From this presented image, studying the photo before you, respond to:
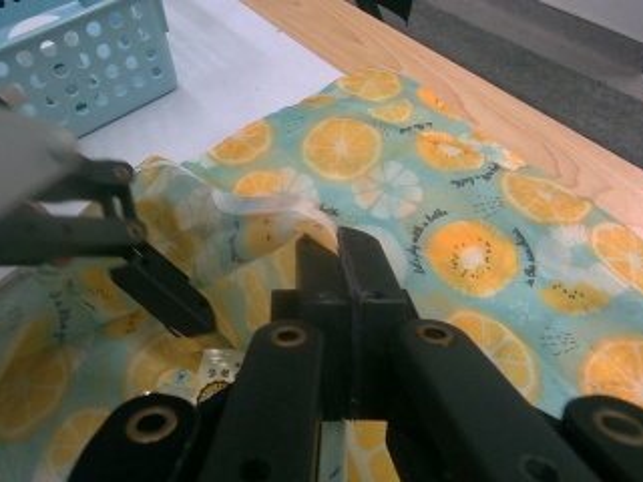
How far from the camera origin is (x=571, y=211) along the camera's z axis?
25.6 cm

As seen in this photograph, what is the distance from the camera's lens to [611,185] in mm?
302

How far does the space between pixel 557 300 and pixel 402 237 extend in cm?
8.5

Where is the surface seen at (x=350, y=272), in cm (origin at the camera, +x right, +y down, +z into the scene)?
(0.6, 0.7, 9.3)

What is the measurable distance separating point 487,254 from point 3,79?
29.6cm

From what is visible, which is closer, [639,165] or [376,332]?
[376,332]

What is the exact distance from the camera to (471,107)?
34.7 centimetres

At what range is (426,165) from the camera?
0.278 metres

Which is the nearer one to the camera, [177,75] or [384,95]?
[384,95]

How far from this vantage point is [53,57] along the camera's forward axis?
254mm

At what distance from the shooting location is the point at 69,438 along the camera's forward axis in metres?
0.195

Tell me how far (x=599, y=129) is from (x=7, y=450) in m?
1.414

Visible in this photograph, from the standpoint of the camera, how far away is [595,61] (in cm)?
137.7

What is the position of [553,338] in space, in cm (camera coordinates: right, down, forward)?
(11.4, 4.8, 22.1)

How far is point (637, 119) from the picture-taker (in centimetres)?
123.4

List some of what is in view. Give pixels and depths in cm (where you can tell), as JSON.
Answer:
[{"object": "fruit-print bag", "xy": [473, 242], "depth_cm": 25.0}, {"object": "tin", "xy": [205, 378]}]

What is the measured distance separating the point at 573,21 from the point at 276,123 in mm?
1493
